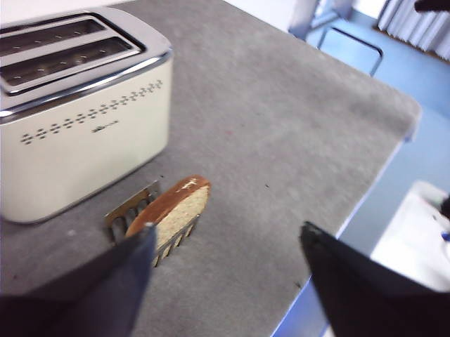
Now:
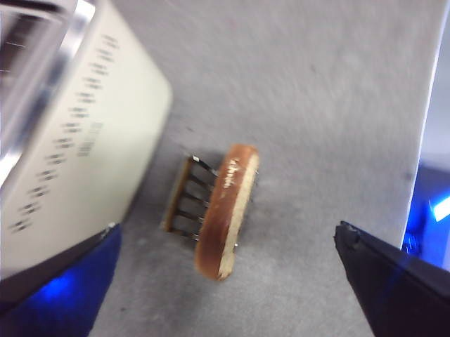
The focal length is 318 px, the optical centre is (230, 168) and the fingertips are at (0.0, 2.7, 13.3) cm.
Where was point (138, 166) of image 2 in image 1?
[110, 176]
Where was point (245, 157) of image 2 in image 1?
[203, 185]
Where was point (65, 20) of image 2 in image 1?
[141, 56]
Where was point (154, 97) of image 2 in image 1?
[154, 138]
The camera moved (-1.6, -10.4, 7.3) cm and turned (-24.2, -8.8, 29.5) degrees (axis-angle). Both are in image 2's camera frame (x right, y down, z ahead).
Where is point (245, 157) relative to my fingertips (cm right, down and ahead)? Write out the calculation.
Same point in image 1: (203, 185)
Lens distortion: small
Corrected for the turn = (203, 185) rotated by (24.2, 8.8, -29.5) degrees = (227, 50)
Parallax in y = 50 - 157 = -107 px
Pixels from centre = 50 - 168 = -118 px
Depth = (focal length * move down - pixels from centre * move ahead) / parallax = (318 * (-10.4) - (-118) * 7.3) / (-107) = (-3307.2 - (-861.4)) / (-107) = -2445.8 / (-107) = 22.9 cm
Right of the camera = (x - centre x) * depth / focal length = (245 - 230) * 22.9 / 318 = 1.1 cm
Down from the camera = (y - centre y) * depth / focal length = (157 - 168) * 22.9 / 318 = -0.8 cm
From the fingertips = (right, down, depth) - fingertips = (1.1, -0.8, 22.9) - (0.0, 2.7, 13.3) = (1.1, -3.5, 9.6) cm
Would closing now pinch that exact spot? no
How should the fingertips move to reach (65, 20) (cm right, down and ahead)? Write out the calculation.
Same point in image 1: (141, 56)
Lens distortion: small
Corrected for the turn = (141, 56) rotated by (24.2, 8.8, -29.5) degrees = (87, -50)
Parallax in y = -50 - 20 = -70 px
Pixels from centre = -50 - 168 = -218 px
Depth = (focal length * move down - pixels from centre * move ahead) / parallax = (318 * (-10.4) - (-218) * 7.3) / (-70) = (-3307.2 - (-1591.4)) / (-70) = -1715.8 / (-70) = 24.5 cm
Right of the camera ≈ -12.5 cm
Down from the camera ≈ -11.4 cm
From the fingertips = (right, down, depth) - fingertips = (-12.5, -11.4, 24.5) - (0.0, 2.7, 13.3) = (-12.5, -14.1, 11.2) cm
Would closing now pinch that exact spot? no
